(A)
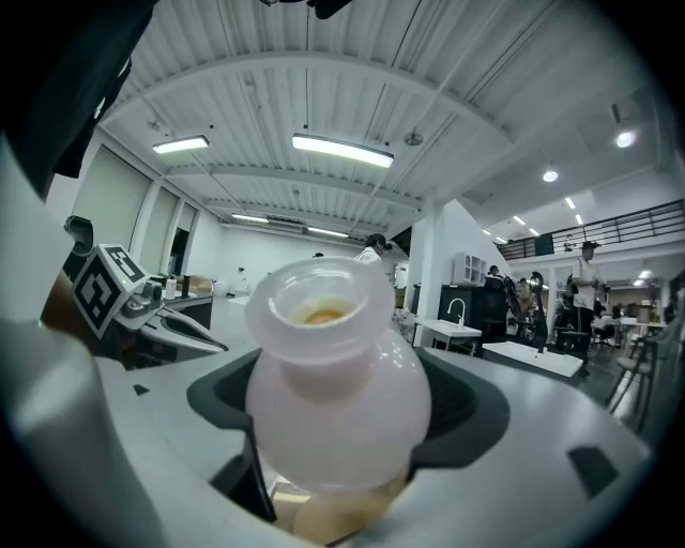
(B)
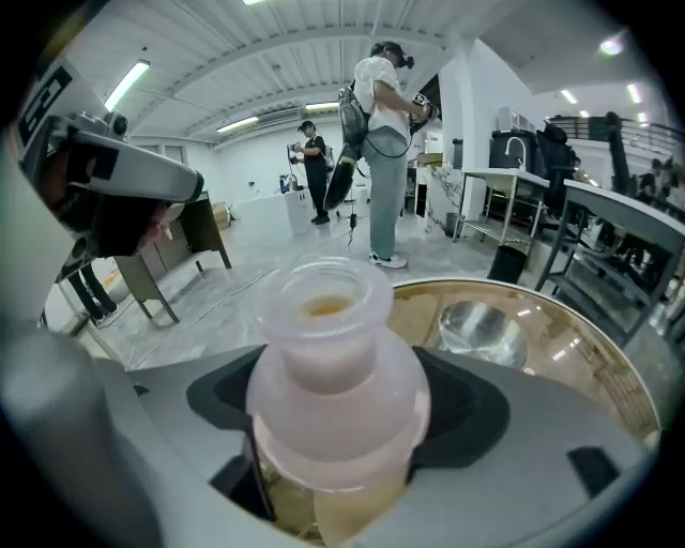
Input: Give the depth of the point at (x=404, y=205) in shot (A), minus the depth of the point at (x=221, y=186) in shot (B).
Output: -1.57 m
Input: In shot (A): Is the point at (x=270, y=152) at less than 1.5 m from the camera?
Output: no
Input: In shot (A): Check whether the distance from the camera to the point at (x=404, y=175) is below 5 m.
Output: yes
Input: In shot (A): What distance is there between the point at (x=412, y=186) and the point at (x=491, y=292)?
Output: about 2.01 m
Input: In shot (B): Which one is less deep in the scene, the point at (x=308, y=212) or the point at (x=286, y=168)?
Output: the point at (x=308, y=212)
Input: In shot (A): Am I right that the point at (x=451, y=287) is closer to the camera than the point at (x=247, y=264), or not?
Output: yes
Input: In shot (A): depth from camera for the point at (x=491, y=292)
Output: about 1.58 m
